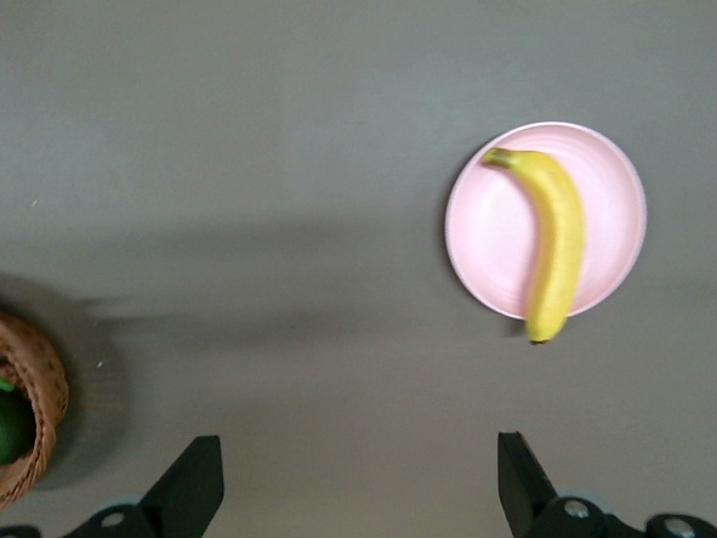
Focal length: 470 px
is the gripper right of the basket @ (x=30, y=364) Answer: yes
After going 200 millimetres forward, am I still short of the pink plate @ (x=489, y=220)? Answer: yes
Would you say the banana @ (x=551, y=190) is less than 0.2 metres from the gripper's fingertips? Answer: no
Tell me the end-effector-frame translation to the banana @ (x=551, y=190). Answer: right: 16 centimetres, then up: 10 centimetres, then forward: 29 centimetres
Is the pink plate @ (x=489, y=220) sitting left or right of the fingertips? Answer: right
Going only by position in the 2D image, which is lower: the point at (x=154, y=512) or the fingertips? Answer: the point at (x=154, y=512)
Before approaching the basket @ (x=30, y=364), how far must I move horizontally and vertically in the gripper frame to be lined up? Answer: left: 32 centimetres, then down: 6 centimetres
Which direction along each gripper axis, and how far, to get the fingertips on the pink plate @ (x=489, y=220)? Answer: right: 11 centimetres, then up: 7 centimetres, then forward: 33 centimetres
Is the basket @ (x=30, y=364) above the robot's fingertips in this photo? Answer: yes
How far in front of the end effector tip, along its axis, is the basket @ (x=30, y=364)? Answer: 27 centimetres
